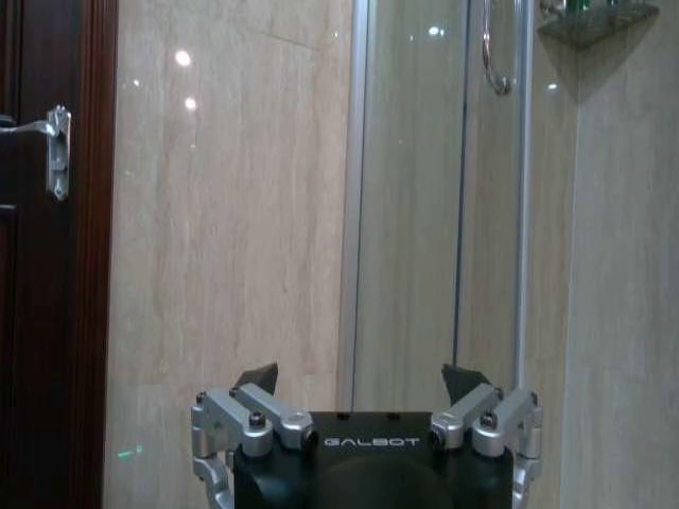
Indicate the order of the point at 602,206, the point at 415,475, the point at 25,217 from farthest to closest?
the point at 602,206, the point at 25,217, the point at 415,475

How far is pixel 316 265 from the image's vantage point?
0.843 meters

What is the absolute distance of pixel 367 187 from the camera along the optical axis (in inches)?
33.19

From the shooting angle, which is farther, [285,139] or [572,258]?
[572,258]

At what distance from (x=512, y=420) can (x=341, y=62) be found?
2.727 ft

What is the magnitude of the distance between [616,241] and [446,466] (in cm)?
122.4

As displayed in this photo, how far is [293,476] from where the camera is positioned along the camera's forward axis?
12.0 cm

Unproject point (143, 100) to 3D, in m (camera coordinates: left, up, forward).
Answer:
(0.408, 0.242, 0.702)

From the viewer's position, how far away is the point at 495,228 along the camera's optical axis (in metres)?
0.491

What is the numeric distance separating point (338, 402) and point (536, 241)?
2.458 ft

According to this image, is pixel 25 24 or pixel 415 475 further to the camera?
pixel 25 24

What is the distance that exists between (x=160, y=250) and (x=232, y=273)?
14.9cm

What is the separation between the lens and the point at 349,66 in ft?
2.845

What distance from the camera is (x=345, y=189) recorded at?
2.835ft

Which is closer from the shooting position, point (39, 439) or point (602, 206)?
point (39, 439)

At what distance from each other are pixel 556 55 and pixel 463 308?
0.985 m

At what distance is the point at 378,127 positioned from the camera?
828 millimetres

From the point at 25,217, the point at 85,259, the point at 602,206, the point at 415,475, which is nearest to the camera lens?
the point at 415,475

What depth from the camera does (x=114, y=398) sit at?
693 millimetres

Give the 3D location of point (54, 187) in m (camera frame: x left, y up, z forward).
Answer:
(0.605, 0.112, 0.718)

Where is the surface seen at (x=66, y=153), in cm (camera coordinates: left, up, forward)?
(58.0, 16.5, 71.8)

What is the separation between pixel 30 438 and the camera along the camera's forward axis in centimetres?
72.7

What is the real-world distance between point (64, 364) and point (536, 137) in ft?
4.421
